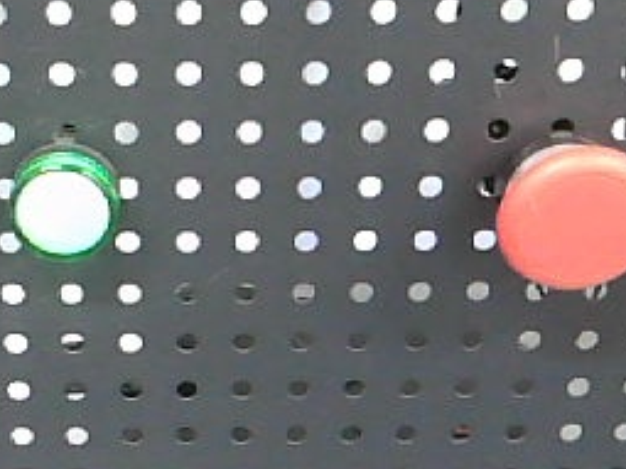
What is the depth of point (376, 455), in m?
0.351
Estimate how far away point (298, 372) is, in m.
0.339
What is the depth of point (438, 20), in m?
0.294
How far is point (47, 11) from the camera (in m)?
0.293
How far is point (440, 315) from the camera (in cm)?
33.0
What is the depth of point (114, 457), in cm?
35.1
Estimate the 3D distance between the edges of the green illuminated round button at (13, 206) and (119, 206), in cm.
2.6
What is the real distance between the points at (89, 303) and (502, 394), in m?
0.120
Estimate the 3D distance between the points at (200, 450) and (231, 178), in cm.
8.6
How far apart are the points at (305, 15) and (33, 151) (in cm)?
7.7
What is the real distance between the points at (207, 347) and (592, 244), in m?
0.105
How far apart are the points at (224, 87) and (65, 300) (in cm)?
7.5
